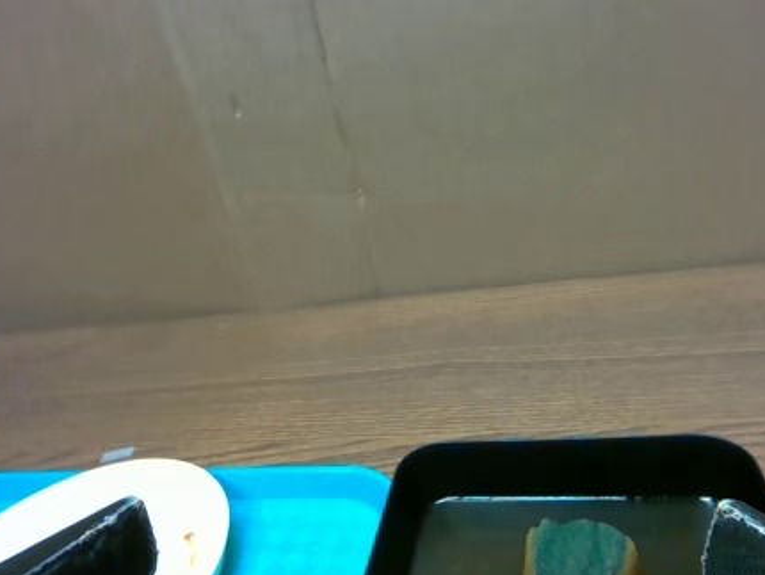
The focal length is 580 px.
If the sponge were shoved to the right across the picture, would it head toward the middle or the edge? The edge
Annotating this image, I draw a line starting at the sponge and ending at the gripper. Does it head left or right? Left
